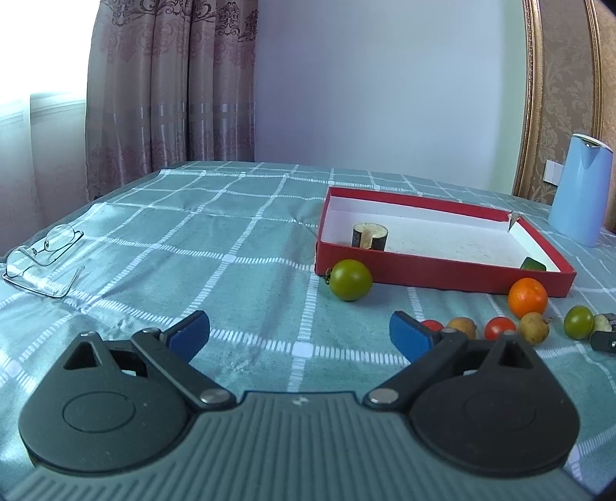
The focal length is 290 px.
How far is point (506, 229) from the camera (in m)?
0.39
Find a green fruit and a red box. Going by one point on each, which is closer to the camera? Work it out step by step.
Green fruit: pixel (349, 279), depth: about 22.2 cm
Red box: pixel (441, 244), depth: about 33.6 cm
Comparison: 22.2 < 33.6
Closer to the camera: green fruit
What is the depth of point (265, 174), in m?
0.57
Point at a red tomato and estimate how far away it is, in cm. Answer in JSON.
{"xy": [497, 326], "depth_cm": 17.7}
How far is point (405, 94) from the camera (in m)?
1.02
